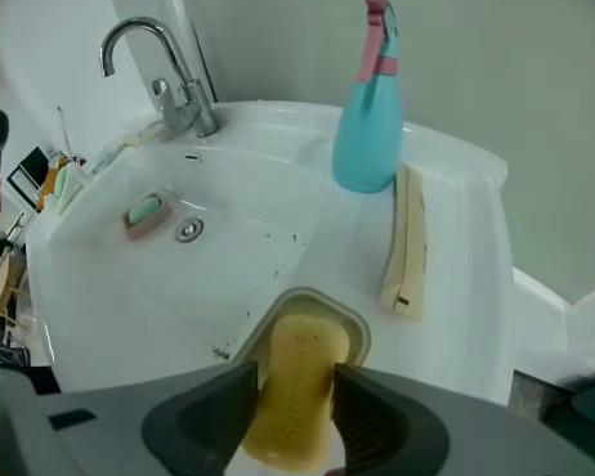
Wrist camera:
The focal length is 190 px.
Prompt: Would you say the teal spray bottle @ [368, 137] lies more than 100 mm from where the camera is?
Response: yes

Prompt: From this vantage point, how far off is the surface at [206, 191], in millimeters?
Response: Maybe 391 mm.

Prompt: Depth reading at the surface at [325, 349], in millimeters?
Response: Approximately 88 mm.

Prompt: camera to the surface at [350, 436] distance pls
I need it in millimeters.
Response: I'd estimate 59 mm.

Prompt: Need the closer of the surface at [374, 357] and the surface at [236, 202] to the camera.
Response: It looks like the surface at [374, 357] is nearer.

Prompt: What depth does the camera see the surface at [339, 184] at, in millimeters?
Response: Roughly 248 mm.

